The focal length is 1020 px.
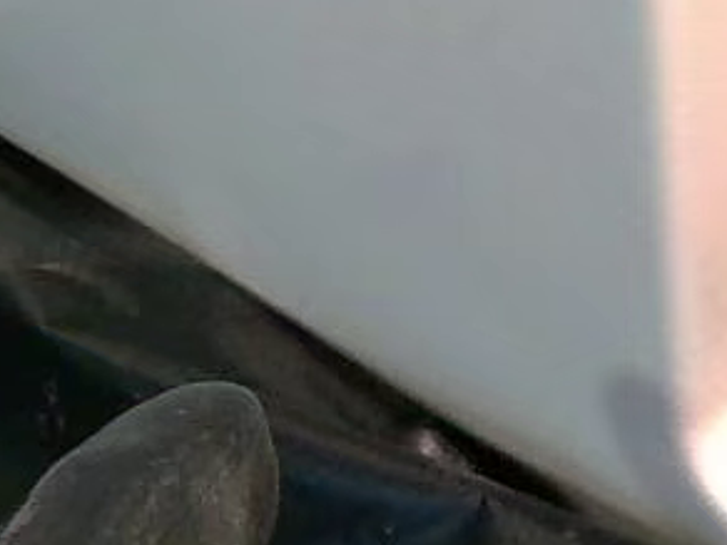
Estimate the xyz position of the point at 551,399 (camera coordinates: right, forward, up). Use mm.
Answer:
(40, 209, -27)

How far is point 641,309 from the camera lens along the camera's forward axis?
0.564 feet

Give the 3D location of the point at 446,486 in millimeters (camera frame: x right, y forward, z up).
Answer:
(18, 212, -45)

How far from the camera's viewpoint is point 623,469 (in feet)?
0.663

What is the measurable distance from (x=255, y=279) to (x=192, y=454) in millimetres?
206

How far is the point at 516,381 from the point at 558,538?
3.5 cm

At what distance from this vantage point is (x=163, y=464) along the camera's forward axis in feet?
0.264

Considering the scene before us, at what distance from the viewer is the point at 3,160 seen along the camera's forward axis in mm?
375

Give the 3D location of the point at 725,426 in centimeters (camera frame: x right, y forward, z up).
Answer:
(6.8, 18.3, -2.9)

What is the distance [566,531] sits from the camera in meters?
0.198

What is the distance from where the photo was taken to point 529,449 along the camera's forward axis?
225 millimetres

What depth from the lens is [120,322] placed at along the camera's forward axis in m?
0.282

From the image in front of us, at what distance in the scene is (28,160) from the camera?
1.226 feet

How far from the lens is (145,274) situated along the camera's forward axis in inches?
11.79

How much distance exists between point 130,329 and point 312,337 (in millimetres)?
50

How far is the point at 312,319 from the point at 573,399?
9.2cm
